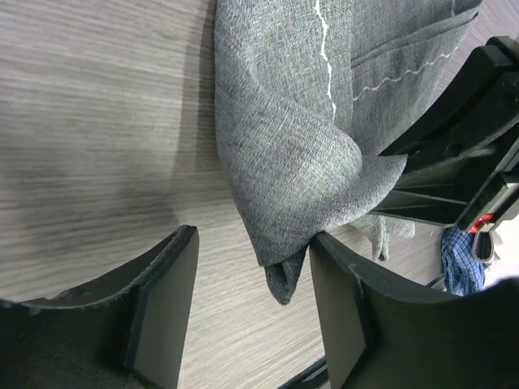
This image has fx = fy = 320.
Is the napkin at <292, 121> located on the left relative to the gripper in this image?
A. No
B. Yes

A.

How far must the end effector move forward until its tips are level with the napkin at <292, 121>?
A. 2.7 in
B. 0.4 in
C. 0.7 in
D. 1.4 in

D.

